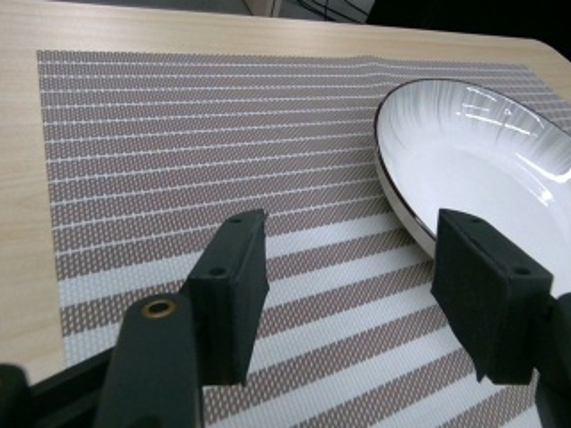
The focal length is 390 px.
Checking the spot at pixel x=152, y=305 against the striped placemat at x=211, y=134, the farther from the camera turns out to be the striped placemat at x=211, y=134.
Comparing the spot at pixel x=570, y=66 and the spot at pixel x=539, y=355, the more distant object is the spot at pixel x=570, y=66.
From the camera's viewpoint, the closer of the spot at pixel x=555, y=106 and the spot at pixel x=491, y=391 is the spot at pixel x=491, y=391.
Of the spot at pixel x=348, y=320 and the spot at pixel x=116, y=156, the more remote from the camera is the spot at pixel x=116, y=156.
The distance of the striped placemat at x=211, y=134 from the spot at pixel x=348, y=320 is about 0.127 m.
The distance of the spot at pixel x=491, y=391 from the spot at pixel x=116, y=156 is about 0.208 m.
